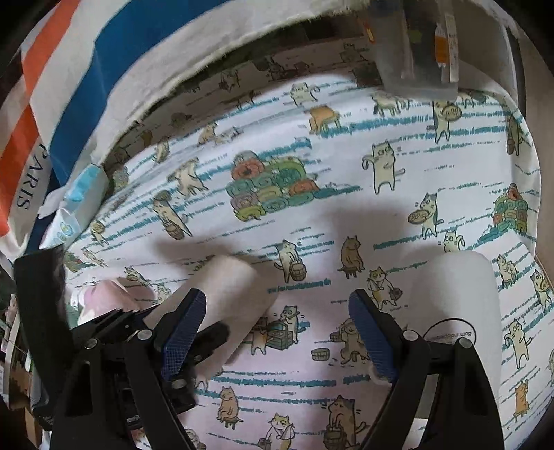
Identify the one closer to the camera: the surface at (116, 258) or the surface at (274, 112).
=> the surface at (274, 112)
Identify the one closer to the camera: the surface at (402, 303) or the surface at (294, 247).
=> the surface at (402, 303)
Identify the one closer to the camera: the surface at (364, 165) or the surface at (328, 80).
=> the surface at (364, 165)
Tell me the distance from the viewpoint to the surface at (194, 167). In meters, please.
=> 0.158 m
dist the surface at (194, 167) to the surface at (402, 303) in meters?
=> 0.222 m
